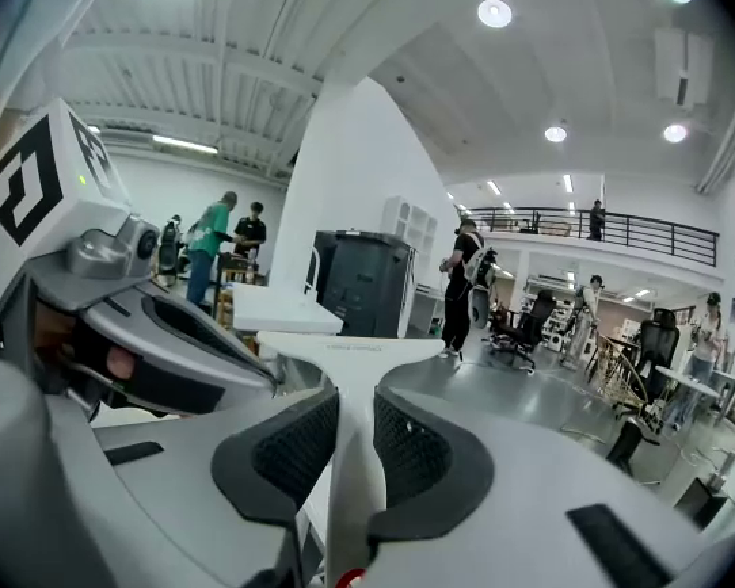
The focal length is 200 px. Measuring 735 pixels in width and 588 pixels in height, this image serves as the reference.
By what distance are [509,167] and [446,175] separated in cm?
180.2

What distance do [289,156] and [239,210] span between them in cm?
163.3

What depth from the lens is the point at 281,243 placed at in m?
1.405

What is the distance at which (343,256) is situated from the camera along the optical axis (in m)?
1.482

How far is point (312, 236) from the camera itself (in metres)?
1.442

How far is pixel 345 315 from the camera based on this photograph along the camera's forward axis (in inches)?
56.54

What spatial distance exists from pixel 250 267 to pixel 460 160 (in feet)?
20.672

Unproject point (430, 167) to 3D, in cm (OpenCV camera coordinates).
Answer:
(107.8, -211.6, 304.7)

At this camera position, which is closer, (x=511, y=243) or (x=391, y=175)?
(x=391, y=175)

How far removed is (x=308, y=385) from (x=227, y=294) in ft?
2.846

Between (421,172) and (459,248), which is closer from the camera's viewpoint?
(459,248)

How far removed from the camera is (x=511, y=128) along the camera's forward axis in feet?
11.492

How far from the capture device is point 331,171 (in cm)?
144.0

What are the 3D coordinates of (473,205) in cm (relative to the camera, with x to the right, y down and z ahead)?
(338.9, -278.4, 581.8)

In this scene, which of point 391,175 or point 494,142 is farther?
point 494,142

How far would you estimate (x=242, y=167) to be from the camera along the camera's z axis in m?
3.328

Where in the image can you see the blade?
[347, 350]

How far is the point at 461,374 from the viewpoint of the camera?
1.810 m
